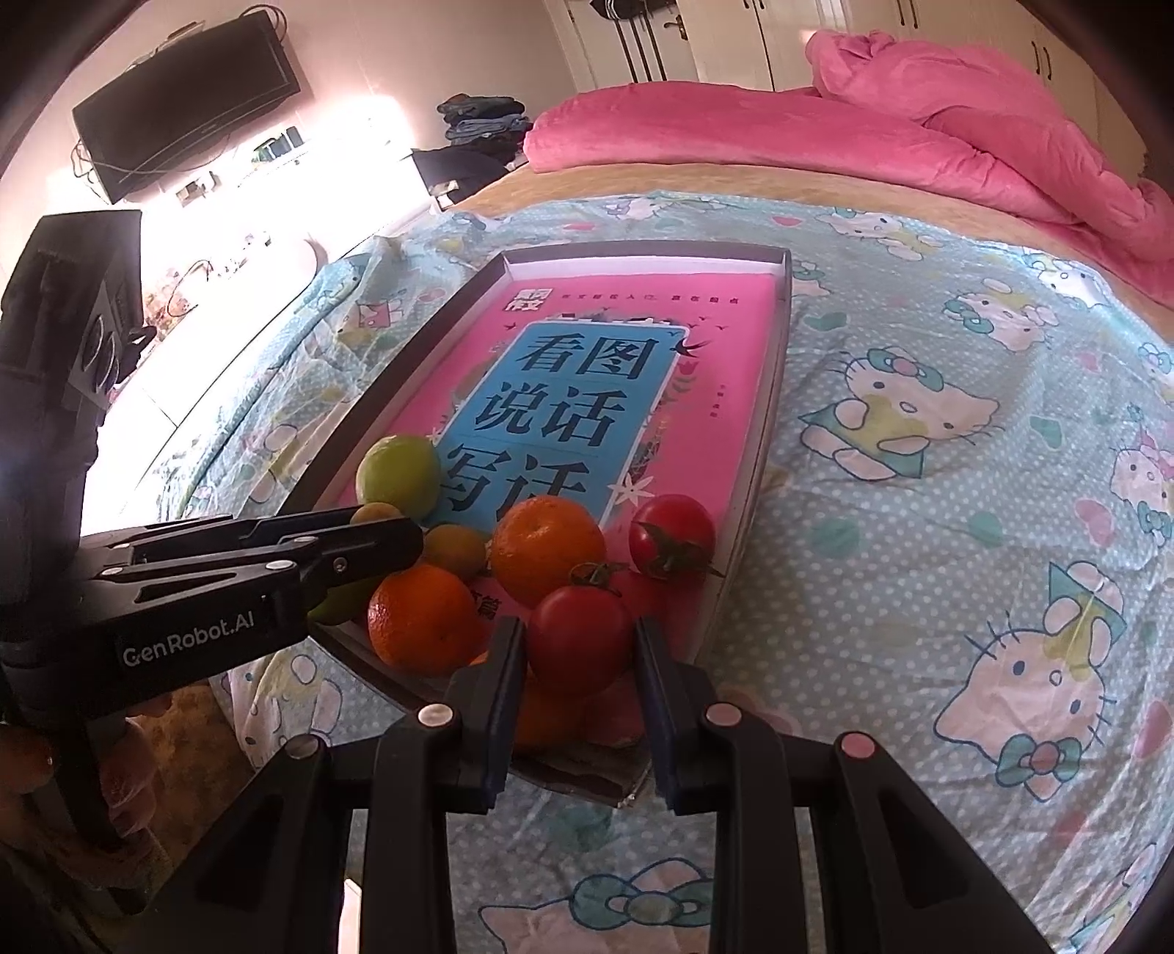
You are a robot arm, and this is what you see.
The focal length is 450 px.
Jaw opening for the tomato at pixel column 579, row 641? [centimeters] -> Somewhere near 2.6 cm.
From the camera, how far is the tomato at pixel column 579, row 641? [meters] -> It's about 0.107 m away.
